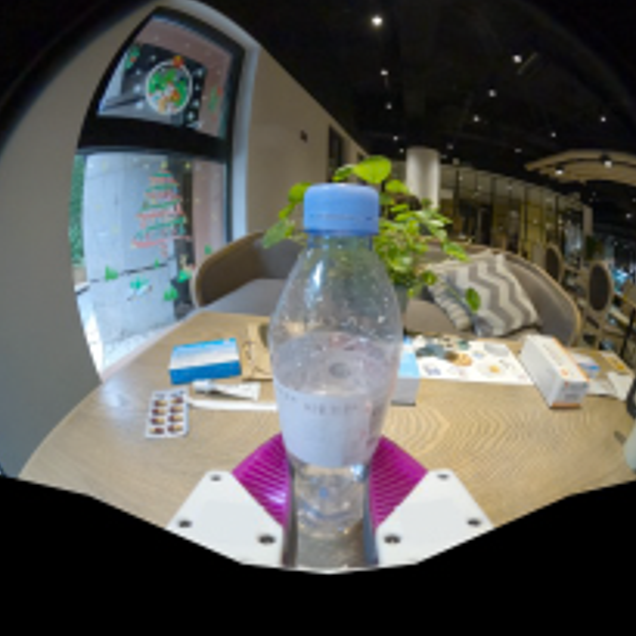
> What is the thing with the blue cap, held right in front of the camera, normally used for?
Holding a drink
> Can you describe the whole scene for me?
A gripper with magenta ridged pads holds a clear plastic container of liquid over a wooden table, where a blister pack of capsules, a few boxes and some papers lie. Behind the table are a grey sofa and a leafy green plant, in what looks like a café or lounge with a dark ceiling dotted with small lights. On the left, a window is decorated with a Christmas tree design.
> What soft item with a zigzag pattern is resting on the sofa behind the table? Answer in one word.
Cushion
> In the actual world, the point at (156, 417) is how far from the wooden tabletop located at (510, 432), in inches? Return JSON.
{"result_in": 16.9}
